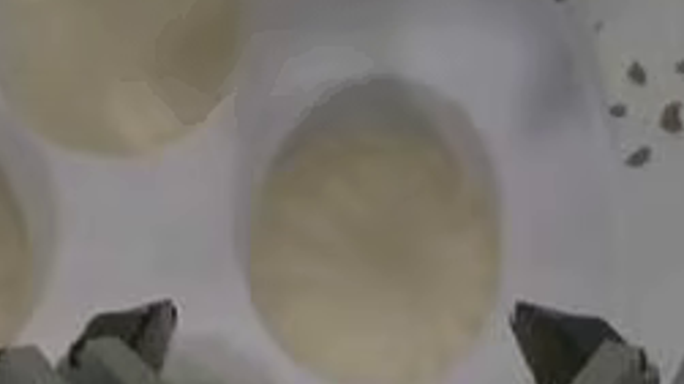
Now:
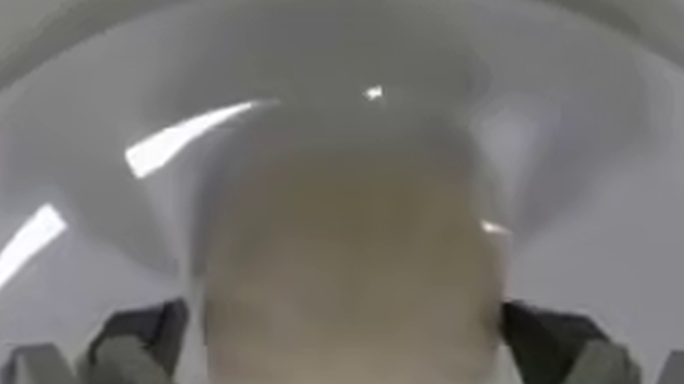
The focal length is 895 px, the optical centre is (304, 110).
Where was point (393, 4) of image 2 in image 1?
out of view
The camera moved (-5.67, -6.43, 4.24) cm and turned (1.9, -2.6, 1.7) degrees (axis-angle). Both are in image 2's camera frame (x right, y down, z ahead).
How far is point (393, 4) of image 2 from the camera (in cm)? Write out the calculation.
Match in image 1: out of view, so can't triangulate
Depth by eye ≈ 23.0 cm
